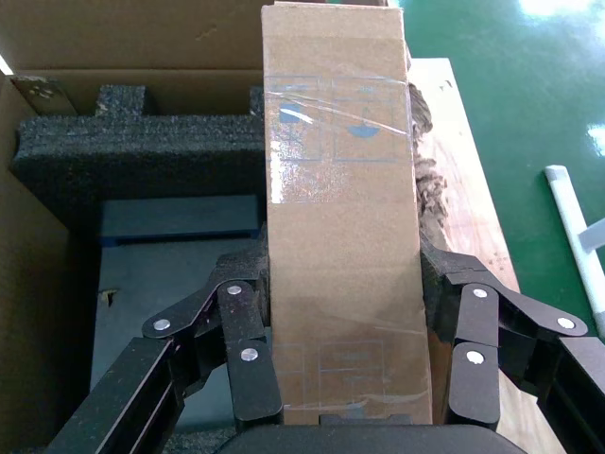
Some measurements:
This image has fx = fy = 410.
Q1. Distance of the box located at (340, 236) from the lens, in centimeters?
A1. about 14 cm

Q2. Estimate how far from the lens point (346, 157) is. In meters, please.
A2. about 0.14 m

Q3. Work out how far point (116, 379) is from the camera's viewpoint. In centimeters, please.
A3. about 9 cm

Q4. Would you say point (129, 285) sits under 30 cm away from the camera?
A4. no

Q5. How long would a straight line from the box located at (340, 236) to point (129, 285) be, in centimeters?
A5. about 33 cm

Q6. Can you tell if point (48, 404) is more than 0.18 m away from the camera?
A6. yes

